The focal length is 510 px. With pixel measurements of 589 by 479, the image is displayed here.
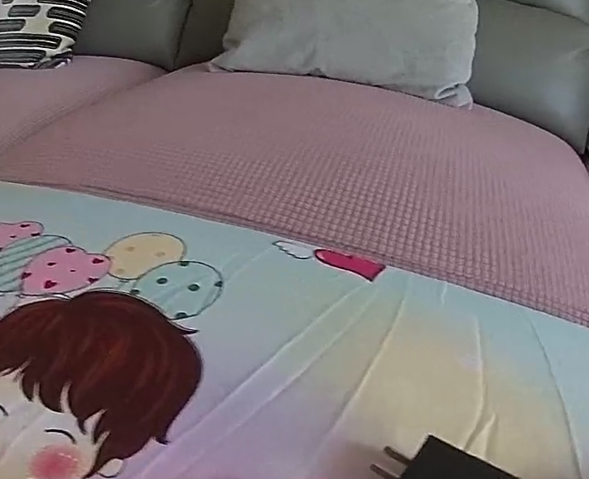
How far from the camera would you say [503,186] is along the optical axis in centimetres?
51.8

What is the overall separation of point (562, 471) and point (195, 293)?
0.245m

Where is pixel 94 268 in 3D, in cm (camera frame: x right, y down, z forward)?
(-13.8, 1.7, 33.4)

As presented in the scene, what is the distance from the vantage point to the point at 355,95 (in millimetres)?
689

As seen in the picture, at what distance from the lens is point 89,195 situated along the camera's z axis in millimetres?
452

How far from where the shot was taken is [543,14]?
0.795m

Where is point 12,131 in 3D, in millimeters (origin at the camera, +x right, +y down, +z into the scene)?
(-386, -170, 631)

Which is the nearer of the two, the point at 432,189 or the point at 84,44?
the point at 432,189

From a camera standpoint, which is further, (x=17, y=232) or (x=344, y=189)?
(x=344, y=189)

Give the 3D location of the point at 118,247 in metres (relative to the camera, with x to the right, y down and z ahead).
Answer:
(-0.128, 0.003, 0.360)

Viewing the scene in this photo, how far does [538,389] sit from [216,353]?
195mm

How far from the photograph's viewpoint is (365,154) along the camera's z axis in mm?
538

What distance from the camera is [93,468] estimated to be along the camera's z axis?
211 millimetres

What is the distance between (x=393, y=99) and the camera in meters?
0.699

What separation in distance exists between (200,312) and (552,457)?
0.736 feet

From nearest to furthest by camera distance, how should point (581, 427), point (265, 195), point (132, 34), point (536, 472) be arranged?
point (536, 472)
point (581, 427)
point (265, 195)
point (132, 34)

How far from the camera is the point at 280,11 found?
74.3 centimetres

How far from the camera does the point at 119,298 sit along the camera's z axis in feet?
1.017

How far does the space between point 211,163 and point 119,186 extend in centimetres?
9.4

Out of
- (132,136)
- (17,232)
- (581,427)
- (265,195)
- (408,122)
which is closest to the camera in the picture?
(581,427)

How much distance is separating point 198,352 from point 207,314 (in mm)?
33

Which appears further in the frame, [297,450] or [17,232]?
[17,232]

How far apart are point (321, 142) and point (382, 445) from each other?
0.380m
